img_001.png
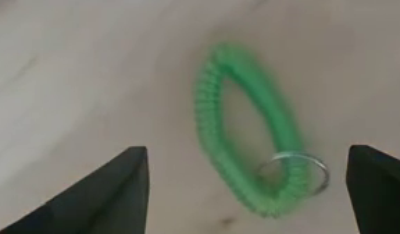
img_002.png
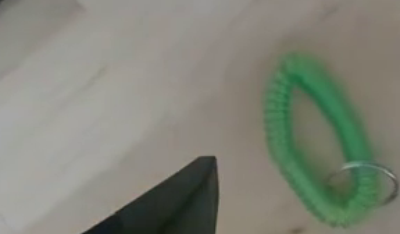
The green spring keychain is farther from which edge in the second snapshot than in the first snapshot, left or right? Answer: left
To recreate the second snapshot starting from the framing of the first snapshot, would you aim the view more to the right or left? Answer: left
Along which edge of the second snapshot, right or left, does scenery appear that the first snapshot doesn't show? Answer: left
